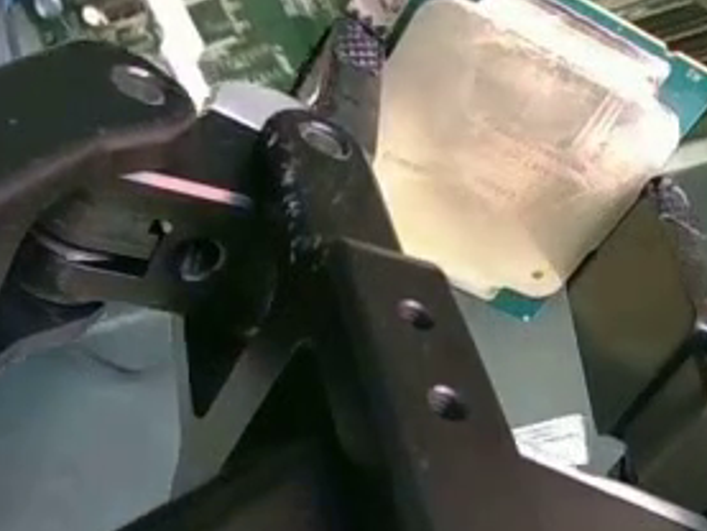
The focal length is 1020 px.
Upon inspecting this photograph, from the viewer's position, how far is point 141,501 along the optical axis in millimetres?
295

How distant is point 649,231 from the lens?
14.0 centimetres

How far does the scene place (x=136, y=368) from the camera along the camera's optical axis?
1.128 ft

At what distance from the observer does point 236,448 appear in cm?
9.6

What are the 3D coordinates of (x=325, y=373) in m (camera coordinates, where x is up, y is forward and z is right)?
(-0.009, 0.084, -0.002)

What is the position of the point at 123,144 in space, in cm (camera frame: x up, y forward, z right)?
(1.2, 9.7, -2.2)

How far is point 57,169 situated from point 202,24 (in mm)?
226

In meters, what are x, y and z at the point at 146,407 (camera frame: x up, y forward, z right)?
(-0.045, 0.329, -0.065)

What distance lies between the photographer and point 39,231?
100 mm

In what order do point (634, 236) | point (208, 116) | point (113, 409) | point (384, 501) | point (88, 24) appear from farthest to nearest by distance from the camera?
1. point (113, 409)
2. point (88, 24)
3. point (634, 236)
4. point (208, 116)
5. point (384, 501)

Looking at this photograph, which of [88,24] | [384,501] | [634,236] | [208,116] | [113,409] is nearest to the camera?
[384,501]

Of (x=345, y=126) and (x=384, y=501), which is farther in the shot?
(x=345, y=126)

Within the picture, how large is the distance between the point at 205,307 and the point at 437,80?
4.8 centimetres

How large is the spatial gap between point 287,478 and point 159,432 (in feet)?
0.818

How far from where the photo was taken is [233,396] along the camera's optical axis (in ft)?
0.329

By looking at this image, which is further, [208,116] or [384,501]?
[208,116]

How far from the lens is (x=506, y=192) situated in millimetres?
146

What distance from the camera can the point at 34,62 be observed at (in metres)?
0.100

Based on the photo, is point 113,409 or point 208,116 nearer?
point 208,116

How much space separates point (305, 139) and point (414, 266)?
26 millimetres

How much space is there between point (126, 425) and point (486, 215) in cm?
20.7

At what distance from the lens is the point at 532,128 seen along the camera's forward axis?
0.139 meters
